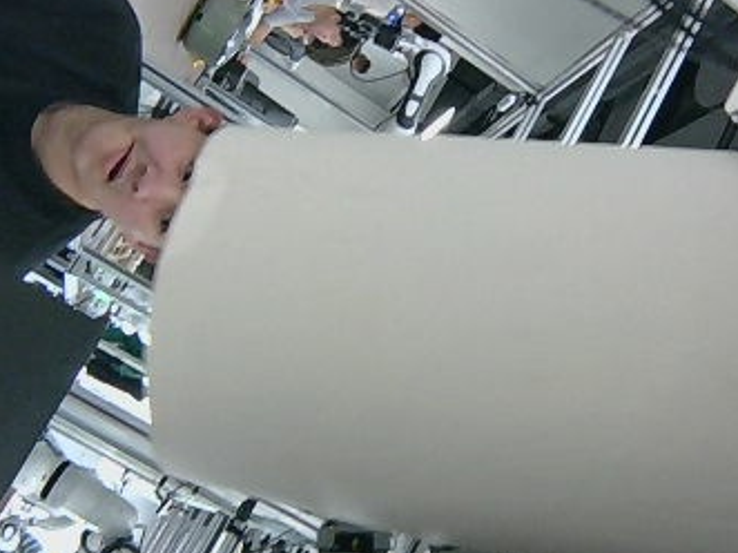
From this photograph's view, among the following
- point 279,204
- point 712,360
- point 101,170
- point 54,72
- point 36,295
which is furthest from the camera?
point 54,72

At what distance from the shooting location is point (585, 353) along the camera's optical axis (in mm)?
122

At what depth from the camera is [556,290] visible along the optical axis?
0.408ft

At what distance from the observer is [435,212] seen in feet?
0.437

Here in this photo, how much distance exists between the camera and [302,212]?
0.138 meters

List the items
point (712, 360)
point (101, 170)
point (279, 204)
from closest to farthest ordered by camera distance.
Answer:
point (712, 360) < point (279, 204) < point (101, 170)

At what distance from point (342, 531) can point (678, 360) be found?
7.1 cm

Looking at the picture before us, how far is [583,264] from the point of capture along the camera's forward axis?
0.125m

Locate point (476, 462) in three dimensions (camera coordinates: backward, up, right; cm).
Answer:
(-12.8, -2.3, 1.3)

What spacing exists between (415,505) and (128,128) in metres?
1.082

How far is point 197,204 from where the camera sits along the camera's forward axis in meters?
0.144

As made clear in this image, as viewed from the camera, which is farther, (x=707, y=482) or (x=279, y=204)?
(x=279, y=204)

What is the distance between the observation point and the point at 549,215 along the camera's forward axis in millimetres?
130

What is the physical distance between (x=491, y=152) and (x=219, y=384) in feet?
0.157

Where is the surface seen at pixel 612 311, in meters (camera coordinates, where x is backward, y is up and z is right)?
(-0.122, -0.004, 0.029)

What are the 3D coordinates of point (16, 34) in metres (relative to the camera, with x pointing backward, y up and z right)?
(-1.239, 0.278, -0.403)

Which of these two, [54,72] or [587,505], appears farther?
[54,72]

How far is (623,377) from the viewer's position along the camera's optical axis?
4.72 inches

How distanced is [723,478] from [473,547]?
41 mm

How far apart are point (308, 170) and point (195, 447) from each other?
0.137 ft

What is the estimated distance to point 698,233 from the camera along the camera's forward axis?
0.124m

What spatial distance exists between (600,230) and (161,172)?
1043 millimetres
